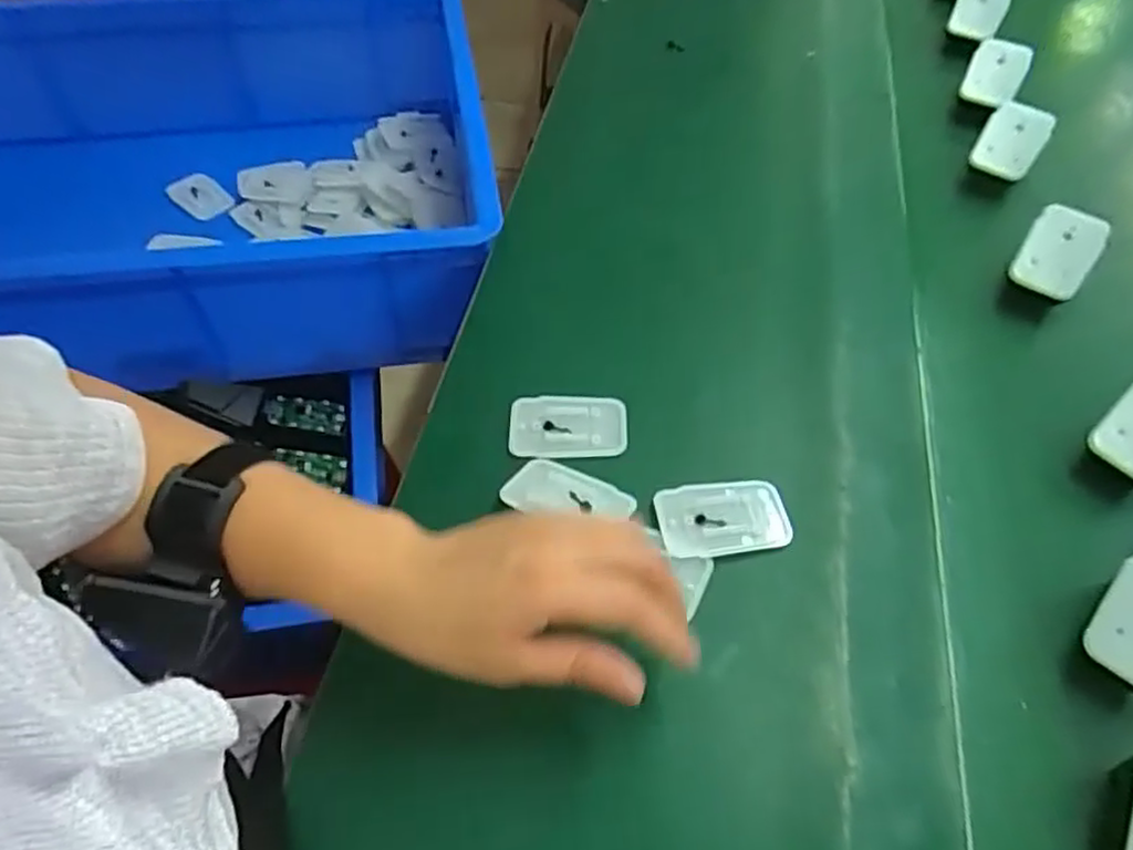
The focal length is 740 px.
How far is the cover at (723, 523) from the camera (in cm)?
41.3
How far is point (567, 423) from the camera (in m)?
0.451
